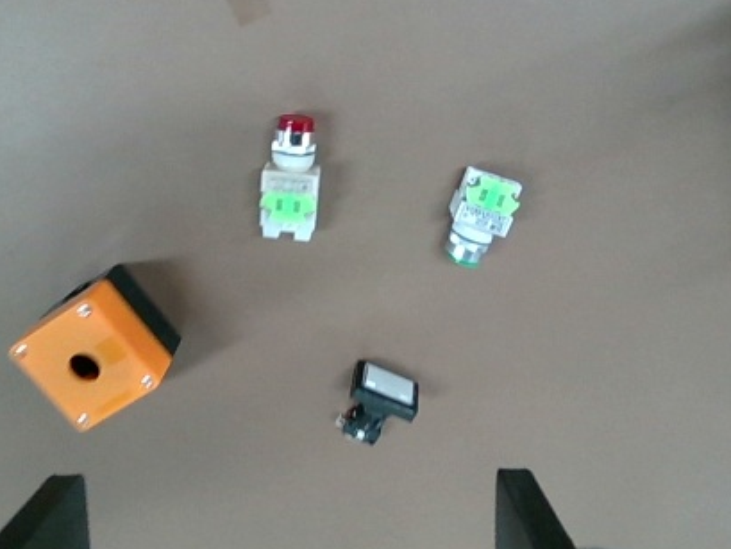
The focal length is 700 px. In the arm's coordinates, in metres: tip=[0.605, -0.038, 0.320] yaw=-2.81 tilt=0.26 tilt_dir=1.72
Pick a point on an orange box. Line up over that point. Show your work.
Orange box: pixel (102, 351)
Where the gripper would land: (344, 155)
Offset right in the picture ≈ -0.160 m
Offset up in the picture ≈ -0.114 m
Picture right, in the arm's axes = (cos(yaw), sin(yaw)) = (cos(-2.81), sin(-2.81)) = (-0.946, -0.326)
Picture up, in the arm's axes = (-sin(yaw), cos(yaw)) = (0.326, -0.946)
Move = offset right * picture right + offset up * picture up = -0.160 * (-0.946, -0.326) + (-0.114) * (0.326, -0.946) = (0.114, 0.160) m
Goal = tip + move = (0.605, -0.038) + (0.114, 0.160) = (0.719, 0.122) m
Distance to move = sqrt(0.114^2 + 0.160^2) = 0.196 m
Lined up already (within 0.02 m)? 0.196 >= 0.02, so no
